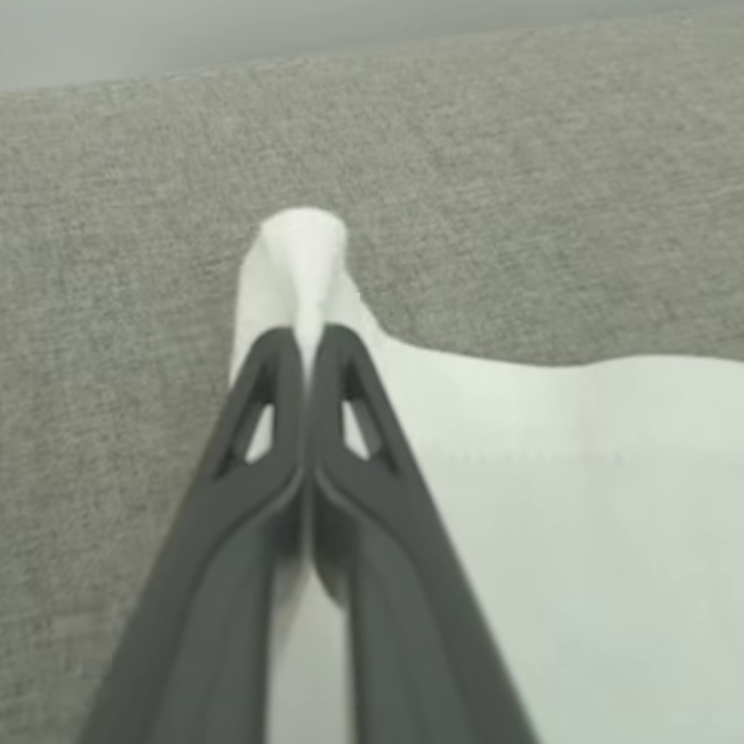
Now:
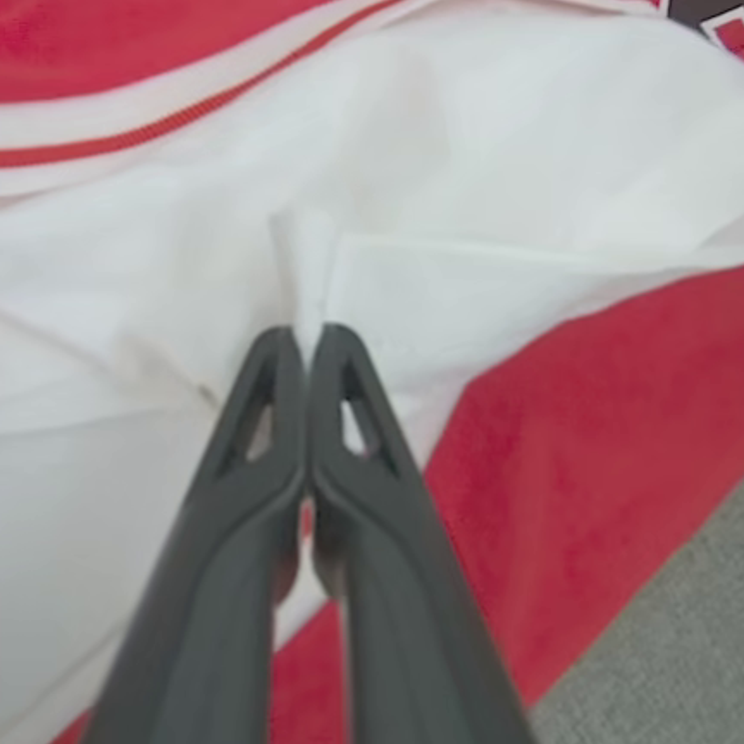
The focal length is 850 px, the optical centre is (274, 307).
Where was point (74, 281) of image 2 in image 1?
out of view
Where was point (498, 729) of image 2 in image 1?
on the gripper
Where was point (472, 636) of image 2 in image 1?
on the gripper
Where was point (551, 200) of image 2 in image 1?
out of view
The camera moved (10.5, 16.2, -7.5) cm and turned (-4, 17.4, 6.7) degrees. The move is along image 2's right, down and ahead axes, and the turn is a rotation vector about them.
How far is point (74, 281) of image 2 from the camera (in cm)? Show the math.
Same point in image 1: out of view, so can't triangulate
Depth ≈ 11.9 cm
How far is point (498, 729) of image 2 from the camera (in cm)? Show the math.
Same point in image 1: it moves with the camera, so can't triangulate
Depth ≈ 6.0 cm
